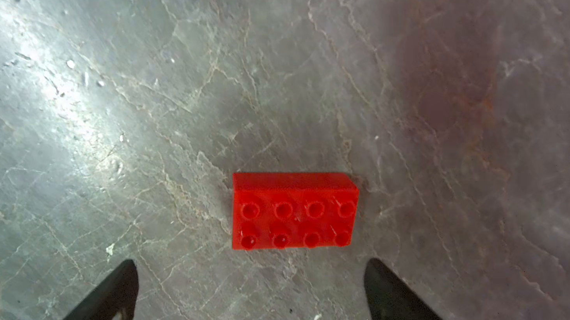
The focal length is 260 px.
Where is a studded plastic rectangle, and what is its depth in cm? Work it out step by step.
Pixel: (293, 209)
Endpoints: (233, 211), (356, 211)
Apparent span = 356 - 233 = 123 px
True span ≈ 6.3 cm
Distance from the camera = focal length × true span / apparent span = 260 × 6.3 / 123 = 13.3 cm
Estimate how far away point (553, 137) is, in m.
0.161
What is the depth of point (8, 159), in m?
0.127
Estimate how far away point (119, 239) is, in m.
0.146
